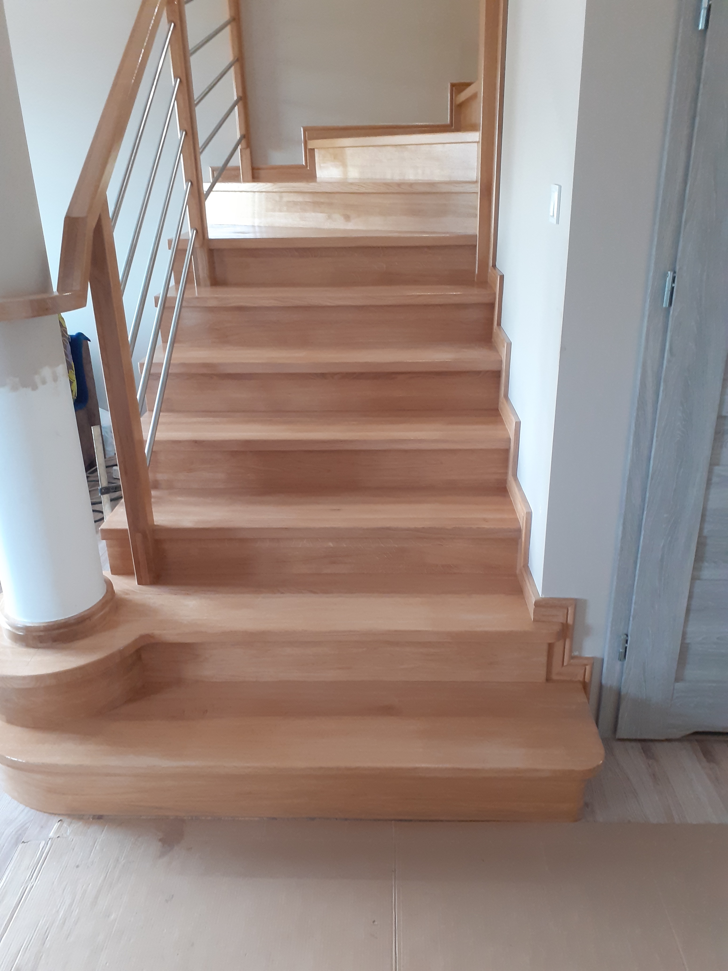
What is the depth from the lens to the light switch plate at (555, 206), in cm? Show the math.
Edges: (556, 184), (553, 223)
Real size parallel to the image plane ≈ 9.3 cm
Apparent size = √((556 - 553)² + (223 - 184)²) = 39 px
Focal length ≈ 760 px
Depth = focal length × real size / apparent size = 760 × 9.3 / 39 = 181.2 cm
